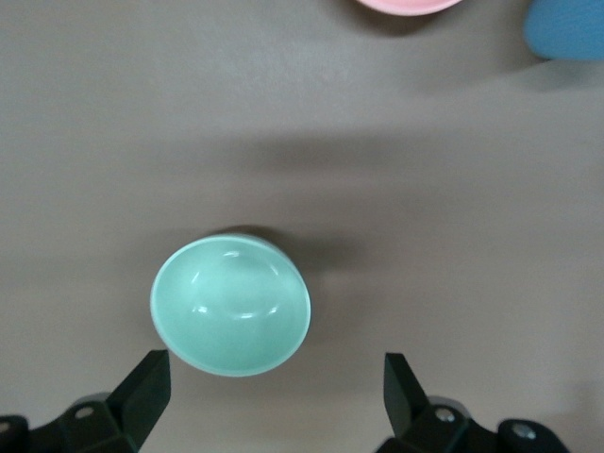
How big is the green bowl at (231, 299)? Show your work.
Physical size ≈ 13.4 cm
Edge pixels: (150, 305), (310, 305)
Apparent size = 310 − 150 = 160 px
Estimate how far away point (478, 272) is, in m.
0.35
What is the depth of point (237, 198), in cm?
33.2
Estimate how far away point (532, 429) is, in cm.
9.4
